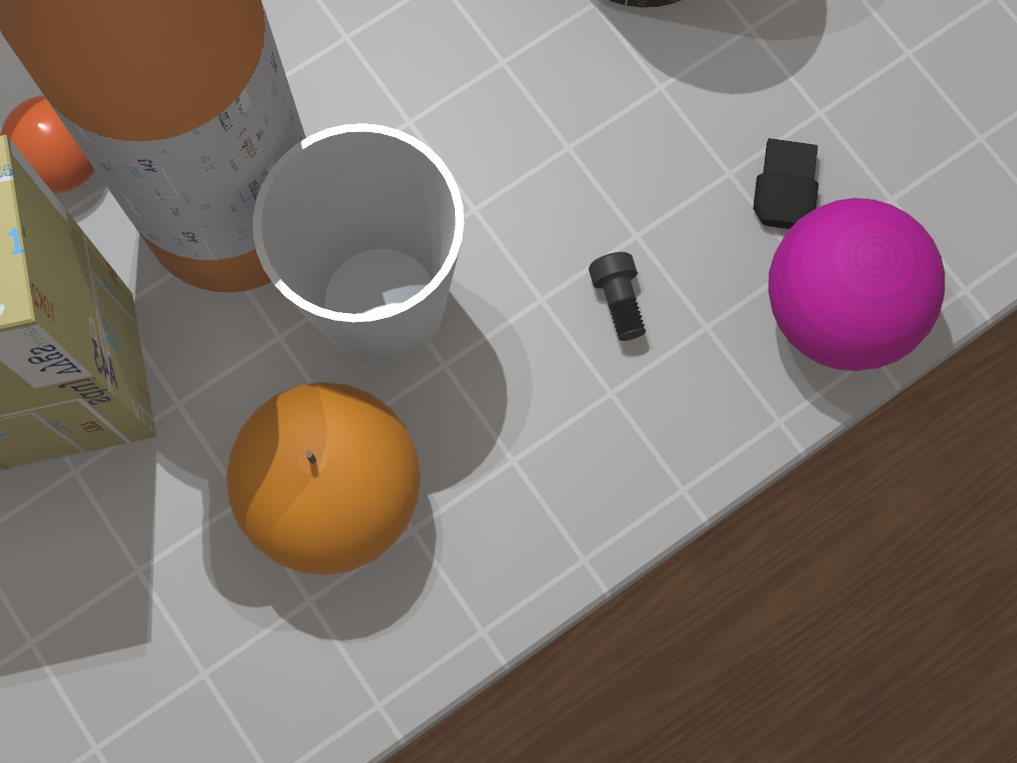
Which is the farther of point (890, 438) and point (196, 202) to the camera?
point (890, 438)

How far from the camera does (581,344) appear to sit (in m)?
0.598

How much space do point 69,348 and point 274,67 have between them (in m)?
0.114

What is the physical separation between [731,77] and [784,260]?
0.110 m

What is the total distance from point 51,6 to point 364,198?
17.9 cm

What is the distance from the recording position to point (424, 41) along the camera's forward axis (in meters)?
0.632

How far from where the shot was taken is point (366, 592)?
1.877 ft

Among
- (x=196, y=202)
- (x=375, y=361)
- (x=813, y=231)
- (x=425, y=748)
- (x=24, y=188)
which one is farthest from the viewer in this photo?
(x=425, y=748)

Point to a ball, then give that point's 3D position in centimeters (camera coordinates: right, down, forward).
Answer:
(856, 284), at (12.7, -3.5, 53.6)

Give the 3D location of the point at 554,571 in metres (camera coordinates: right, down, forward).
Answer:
(0.018, 0.074, 0.574)

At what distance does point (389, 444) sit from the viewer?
1.739 ft

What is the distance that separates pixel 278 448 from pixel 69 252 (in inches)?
3.87

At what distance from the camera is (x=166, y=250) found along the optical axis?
56.6 cm

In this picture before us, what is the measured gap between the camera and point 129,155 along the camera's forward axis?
47.0 cm

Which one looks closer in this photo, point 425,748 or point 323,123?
point 323,123

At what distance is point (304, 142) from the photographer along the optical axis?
20.40 inches

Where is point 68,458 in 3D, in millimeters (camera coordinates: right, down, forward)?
(-176, 31, 586)

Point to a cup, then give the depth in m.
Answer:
(363, 237), 0.593 m

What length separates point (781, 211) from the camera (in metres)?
0.601
